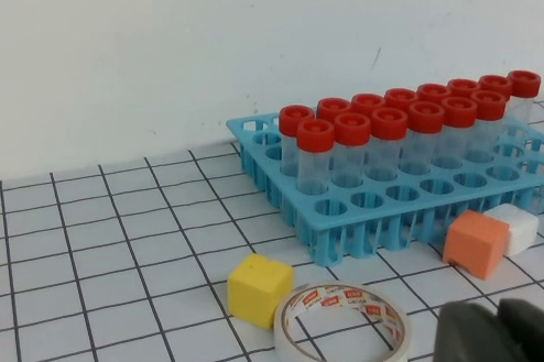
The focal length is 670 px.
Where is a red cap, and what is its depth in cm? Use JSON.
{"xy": [293, 114], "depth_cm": 55.1}
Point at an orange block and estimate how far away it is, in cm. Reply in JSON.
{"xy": [477, 238], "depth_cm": 51.6}
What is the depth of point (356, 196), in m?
0.546
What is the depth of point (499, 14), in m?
0.771
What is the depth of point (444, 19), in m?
0.746
